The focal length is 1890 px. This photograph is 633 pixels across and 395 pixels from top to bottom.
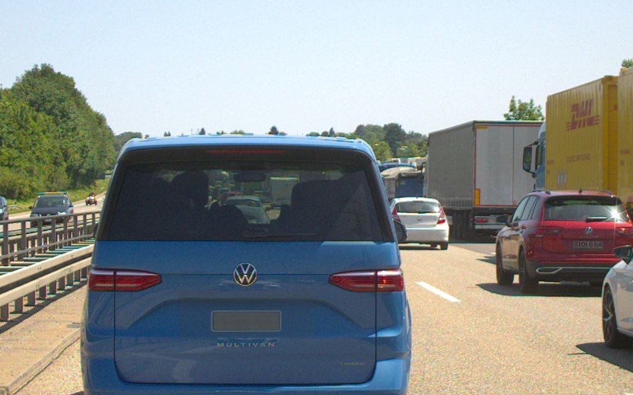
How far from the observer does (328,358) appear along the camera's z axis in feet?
33.8

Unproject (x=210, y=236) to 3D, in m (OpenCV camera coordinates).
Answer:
(-0.58, 0.21, 10.36)

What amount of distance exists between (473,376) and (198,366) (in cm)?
608

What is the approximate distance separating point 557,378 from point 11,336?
584 centimetres

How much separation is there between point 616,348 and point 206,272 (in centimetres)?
957

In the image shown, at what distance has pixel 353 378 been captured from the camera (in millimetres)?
10341

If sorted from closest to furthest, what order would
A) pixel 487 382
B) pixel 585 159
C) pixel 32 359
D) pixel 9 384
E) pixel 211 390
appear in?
pixel 211 390 < pixel 9 384 < pixel 487 382 < pixel 32 359 < pixel 585 159

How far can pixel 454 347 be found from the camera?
18893 mm

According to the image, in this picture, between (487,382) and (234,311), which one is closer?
(234,311)

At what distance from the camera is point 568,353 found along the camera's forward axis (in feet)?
60.2

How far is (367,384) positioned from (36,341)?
27.9ft

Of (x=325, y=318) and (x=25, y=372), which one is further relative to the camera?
(x=25, y=372)

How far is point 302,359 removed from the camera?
1029 cm

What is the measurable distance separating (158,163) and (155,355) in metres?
1.05

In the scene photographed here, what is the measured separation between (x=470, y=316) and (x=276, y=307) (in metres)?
13.2

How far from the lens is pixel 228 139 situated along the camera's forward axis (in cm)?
1097

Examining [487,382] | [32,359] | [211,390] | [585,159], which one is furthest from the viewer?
[585,159]

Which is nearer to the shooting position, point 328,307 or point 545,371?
point 328,307

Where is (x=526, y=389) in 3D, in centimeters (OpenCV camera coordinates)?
(166, 151, 1496)

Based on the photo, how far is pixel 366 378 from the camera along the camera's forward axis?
10.3m

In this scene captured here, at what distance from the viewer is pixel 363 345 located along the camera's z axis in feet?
33.8

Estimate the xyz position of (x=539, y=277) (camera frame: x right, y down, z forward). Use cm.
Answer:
(350, 124, 2976)

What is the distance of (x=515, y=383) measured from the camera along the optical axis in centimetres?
1552
